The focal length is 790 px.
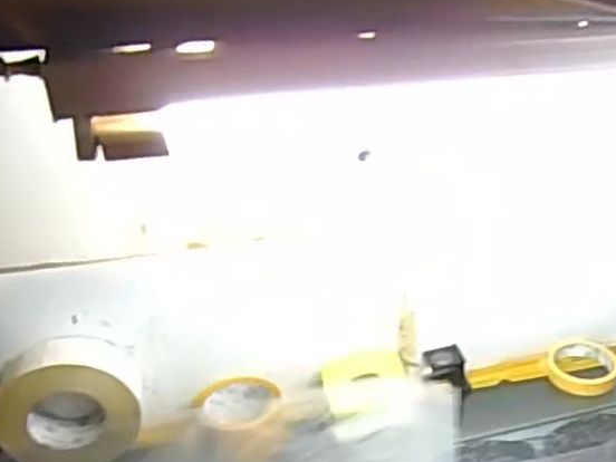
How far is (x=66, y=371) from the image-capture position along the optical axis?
89.6 centimetres

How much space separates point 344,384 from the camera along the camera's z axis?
938 mm

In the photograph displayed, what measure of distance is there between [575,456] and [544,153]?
0.492m

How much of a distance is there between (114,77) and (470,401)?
27.62 inches

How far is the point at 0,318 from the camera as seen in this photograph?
34.56 inches

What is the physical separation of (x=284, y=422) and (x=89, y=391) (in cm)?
21.4

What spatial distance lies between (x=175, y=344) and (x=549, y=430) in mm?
457

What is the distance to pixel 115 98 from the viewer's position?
465mm

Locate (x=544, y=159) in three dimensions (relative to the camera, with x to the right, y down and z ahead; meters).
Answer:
(0.358, -0.110, 1.170)

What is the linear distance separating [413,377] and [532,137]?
0.427 metres

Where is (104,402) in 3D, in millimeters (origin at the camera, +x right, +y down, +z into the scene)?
(-223, 191, 909)

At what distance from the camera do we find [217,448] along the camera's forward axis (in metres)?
0.836

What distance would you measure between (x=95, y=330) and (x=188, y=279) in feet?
0.385

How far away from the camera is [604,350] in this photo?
1029 millimetres

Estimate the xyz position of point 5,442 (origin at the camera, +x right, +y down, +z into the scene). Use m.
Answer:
(-0.315, 0.224, 0.874)

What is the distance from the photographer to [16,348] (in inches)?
35.21

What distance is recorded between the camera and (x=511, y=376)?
1.012m

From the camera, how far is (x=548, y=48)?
50.7 centimetres
